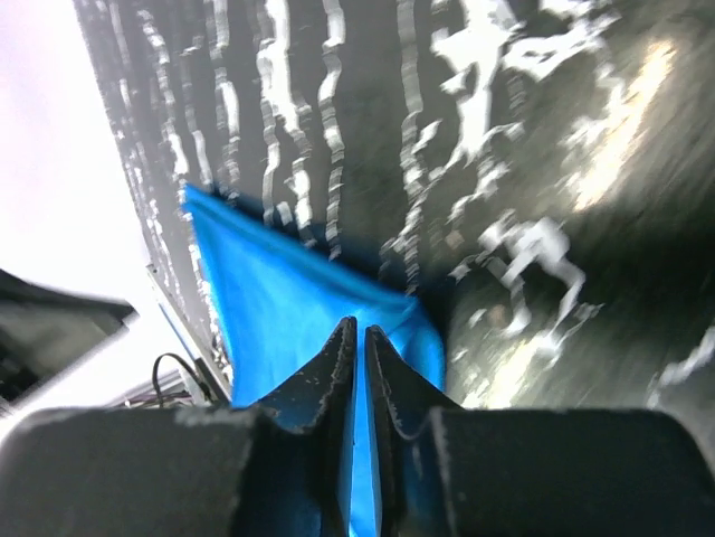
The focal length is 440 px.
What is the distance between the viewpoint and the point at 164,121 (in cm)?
33.4

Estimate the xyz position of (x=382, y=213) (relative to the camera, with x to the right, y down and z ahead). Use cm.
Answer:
(0.8, -2.2, 16.0)

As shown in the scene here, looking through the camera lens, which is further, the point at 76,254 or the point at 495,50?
the point at 76,254

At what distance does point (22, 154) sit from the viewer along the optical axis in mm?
521

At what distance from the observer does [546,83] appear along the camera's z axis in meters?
0.095

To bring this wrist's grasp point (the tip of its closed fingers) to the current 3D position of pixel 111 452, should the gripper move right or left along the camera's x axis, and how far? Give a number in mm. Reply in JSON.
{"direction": "left", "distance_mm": 17}

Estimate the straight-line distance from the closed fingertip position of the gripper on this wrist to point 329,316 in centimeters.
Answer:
6.0

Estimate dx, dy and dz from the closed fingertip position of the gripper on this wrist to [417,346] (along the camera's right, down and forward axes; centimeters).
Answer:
(2.2, 0.7, 0.9)

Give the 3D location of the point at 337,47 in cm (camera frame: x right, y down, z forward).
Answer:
(-0.8, -7.5, 14.5)

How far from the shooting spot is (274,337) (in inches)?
11.70

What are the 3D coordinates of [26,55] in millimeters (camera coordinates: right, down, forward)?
(-363, -236, 469)

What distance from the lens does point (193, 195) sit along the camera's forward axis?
0.318 metres

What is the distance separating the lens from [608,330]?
10.6cm

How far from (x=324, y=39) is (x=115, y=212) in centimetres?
59.6

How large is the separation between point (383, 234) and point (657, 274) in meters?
0.092

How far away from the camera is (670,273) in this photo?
89mm

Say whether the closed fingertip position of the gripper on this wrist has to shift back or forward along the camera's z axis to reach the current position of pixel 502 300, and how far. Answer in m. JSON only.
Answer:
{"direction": "back", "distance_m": 0.020}

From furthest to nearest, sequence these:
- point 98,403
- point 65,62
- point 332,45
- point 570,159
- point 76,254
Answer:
point 98,403 > point 76,254 > point 65,62 > point 332,45 > point 570,159

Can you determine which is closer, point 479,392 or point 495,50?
point 495,50

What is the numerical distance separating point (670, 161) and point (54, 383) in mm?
327

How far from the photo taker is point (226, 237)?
0.289m

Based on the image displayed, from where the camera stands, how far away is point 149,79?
1.070 feet

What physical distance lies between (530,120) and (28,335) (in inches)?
11.56

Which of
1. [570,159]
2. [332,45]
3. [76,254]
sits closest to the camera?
[570,159]

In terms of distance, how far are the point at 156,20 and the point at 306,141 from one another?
16.8 cm

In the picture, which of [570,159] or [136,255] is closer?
[570,159]
